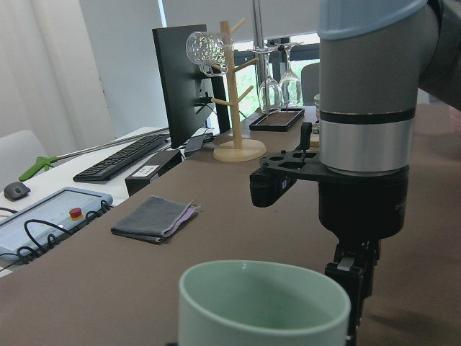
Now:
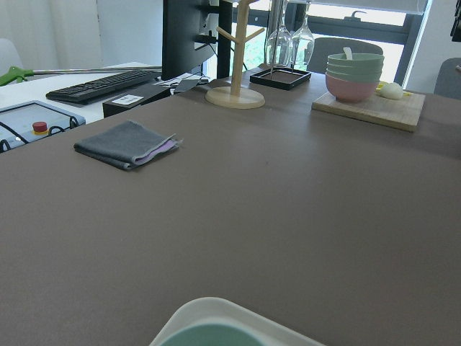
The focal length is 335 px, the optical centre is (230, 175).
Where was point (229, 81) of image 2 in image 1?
[231, 134]
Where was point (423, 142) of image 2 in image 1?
[416, 159]
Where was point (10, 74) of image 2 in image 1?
[38, 164]
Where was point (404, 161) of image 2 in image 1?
hidden
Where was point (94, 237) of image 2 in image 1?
[144, 311]
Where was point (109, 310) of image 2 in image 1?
out of view
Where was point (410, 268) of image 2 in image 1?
[413, 289]
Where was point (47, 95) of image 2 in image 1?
[74, 178]
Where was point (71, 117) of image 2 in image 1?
[101, 200]
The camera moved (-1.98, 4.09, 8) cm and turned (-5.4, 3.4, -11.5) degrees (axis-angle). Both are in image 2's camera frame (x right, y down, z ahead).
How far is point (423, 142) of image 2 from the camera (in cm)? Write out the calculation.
In image 1: (416, 159)
Lens distortion: small
Without the rotation = (416, 159) rotated by (5.4, -3.4, 11.5) degrees = (394, 163)
Parallax in x = 394 - 423 = -29 px
Pixels from centre = 394 - 230 = 164 px
Depth = (focal length * move right - pixels from centre * move ahead) / parallax = (335 * (-1.98) - 164 * 8) / (-29) = (-663.3 - 1312) / (-29) = -1975.3 / (-29) = 68.1 cm
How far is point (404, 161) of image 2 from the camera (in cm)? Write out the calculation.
In image 1: hidden, so can't triangulate
Depth by eye ≈ 59.7 cm
